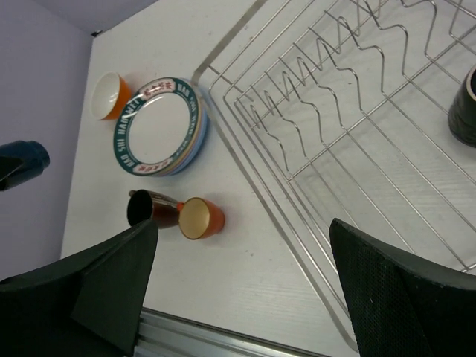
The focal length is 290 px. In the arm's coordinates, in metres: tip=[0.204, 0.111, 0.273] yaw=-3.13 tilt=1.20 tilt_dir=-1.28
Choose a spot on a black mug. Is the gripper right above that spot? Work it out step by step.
Black mug: at (462, 115)
Going straight down, the gripper lands at: (364, 238)
Offset right in the picture ≈ 0.110 m
Offset up in the picture ≈ 0.102 m
Picture right, in the arm's axes = (cos(yaw), sin(yaw)) = (cos(-3.13), sin(-3.13)) = (-1.000, -0.012)
Picture up, in the arm's axes = (-sin(yaw), cos(yaw)) = (0.012, -1.000)
Move = offset right × picture right + offset up × picture up = 0.110 × (-1.000, -0.012) + 0.102 × (0.012, -1.000) = (-0.109, -0.103) m
New position = tip + move = (0.204, 0.111) + (-0.109, -0.103) = (0.095, 0.008) m
Length of the move = √((-0.109)² + (-0.103)²) = 0.150 m
Lined up (within 0.02 m)? 0.150 ≥ 0.02, so no
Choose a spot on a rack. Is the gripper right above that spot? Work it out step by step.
Rack: at (329, 104)
Going straight down, the gripper lands at: (364, 238)
Offset right in the picture ≈ -0.030 m
Offset up in the picture ≈ 0.186 m
Picture right, in the arm's axes = (cos(yaw), sin(yaw)) = (cos(-3.13), sin(-3.13)) = (-1.000, -0.012)
Picture up, in the arm's axes = (-sin(yaw), cos(yaw)) = (0.012, -1.000)
Move = offset right × picture right + offset up × picture up = -0.030 × (-1.000, -0.012) + 0.186 × (0.012, -1.000) = (0.032, -0.186) m
New position = tip + move = (0.204, 0.111) + (0.032, -0.186) = (0.236, -0.075) m
Length of the move = √(0.032² + (-0.186)²) = 0.189 m
Lined up (within 0.02 m)? 0.189 ≥ 0.02, so no
